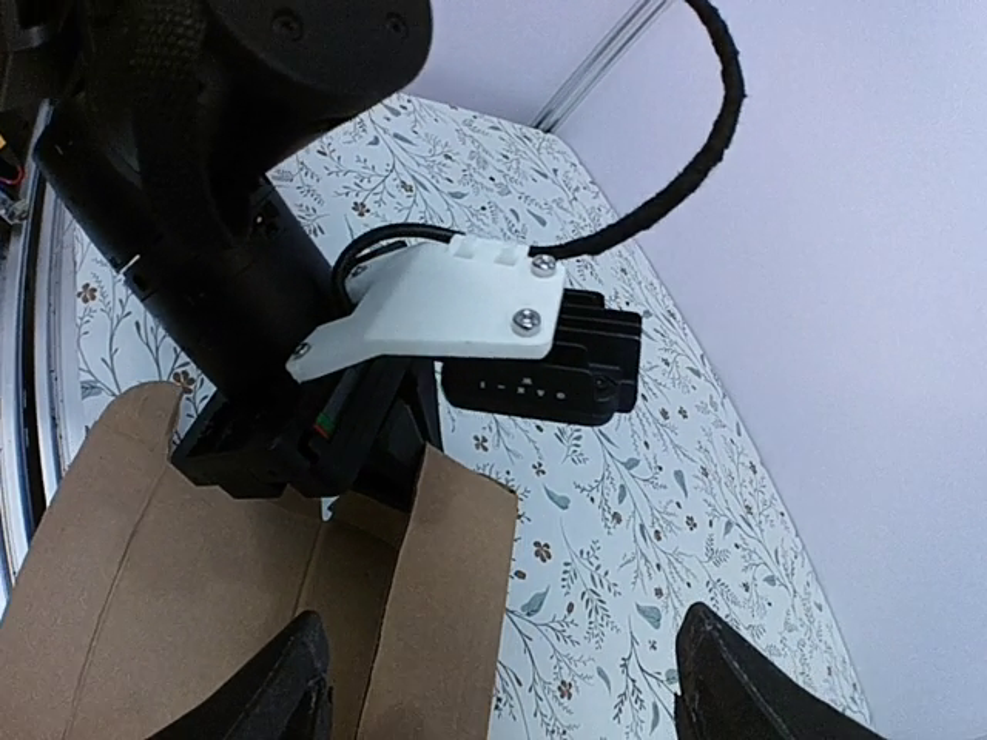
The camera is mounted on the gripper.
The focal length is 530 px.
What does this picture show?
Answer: It shows a black robot arm with a white bracket reaching over an open cardboard box on a surface with a floral pattern.
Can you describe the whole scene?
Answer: A black robot arm, with a cable and a small black device mounted on a white bracket, reaches in from the upper left towards an open cardboard box. The surface beneath is pale with a pattern of leaves, stems and small brown flowers, and a plain pale area fills the right side. Two dark gripper fingers poke in at the bottom edge.
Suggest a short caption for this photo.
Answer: Robot arm at a cardboard box
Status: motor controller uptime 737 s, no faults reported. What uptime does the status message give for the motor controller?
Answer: The motor controller's uptime is 737 s.
Is the pointing axis of your fingers within 2 centimetres of the screwed white bracket at (449, 301)?
Answer: No.
